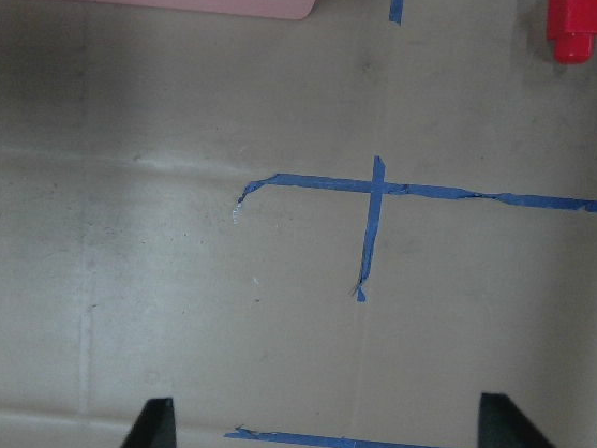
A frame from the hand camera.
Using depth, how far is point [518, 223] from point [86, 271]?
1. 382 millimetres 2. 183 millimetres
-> 1
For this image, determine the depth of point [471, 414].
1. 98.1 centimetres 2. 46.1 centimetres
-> 2
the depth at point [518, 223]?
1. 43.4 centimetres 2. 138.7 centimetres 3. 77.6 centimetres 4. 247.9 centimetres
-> 1
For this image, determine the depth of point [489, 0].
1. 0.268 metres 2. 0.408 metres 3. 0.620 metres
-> 2
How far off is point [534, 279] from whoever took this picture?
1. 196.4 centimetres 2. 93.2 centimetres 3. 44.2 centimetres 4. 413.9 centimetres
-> 3
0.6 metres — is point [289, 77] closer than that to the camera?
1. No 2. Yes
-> 2
